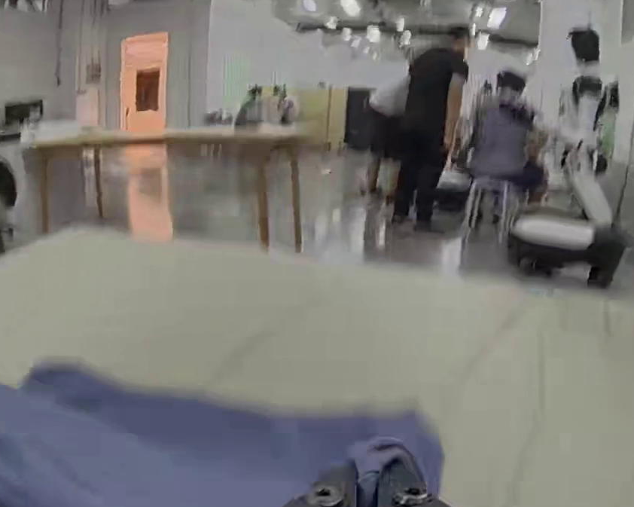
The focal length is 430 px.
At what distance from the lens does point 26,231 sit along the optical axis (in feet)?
8.224

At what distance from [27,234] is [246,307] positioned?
2.494 meters

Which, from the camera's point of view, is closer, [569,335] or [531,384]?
[531,384]

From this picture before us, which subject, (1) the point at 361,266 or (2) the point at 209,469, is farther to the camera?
(1) the point at 361,266

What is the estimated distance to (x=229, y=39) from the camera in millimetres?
7040

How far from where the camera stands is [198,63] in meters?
6.748

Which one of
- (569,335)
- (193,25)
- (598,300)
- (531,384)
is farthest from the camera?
(193,25)

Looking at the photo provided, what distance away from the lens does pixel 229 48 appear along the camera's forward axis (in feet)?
23.325

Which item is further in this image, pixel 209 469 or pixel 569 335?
pixel 569 335

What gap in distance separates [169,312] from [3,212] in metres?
1.760

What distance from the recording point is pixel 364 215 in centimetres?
370.7

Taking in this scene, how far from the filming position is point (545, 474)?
0.411 m

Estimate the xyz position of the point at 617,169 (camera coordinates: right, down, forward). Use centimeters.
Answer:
(279.6, -85.4, 331.1)

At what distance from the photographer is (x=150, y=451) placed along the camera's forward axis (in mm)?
425

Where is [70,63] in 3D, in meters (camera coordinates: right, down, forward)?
(-4.555, -3.496, 6.591)

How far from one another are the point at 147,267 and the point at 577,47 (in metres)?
2.465

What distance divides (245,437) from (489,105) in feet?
9.355

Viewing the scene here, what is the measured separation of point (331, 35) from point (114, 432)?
27.727 ft

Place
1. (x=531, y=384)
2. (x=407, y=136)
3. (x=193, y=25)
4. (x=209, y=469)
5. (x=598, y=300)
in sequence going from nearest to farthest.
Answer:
1. (x=209, y=469)
2. (x=531, y=384)
3. (x=598, y=300)
4. (x=407, y=136)
5. (x=193, y=25)

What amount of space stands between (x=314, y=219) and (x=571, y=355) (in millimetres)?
2893

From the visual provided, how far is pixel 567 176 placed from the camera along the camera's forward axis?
7.234ft

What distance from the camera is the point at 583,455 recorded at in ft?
1.415

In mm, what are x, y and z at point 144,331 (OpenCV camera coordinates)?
(-323, 139, 746)
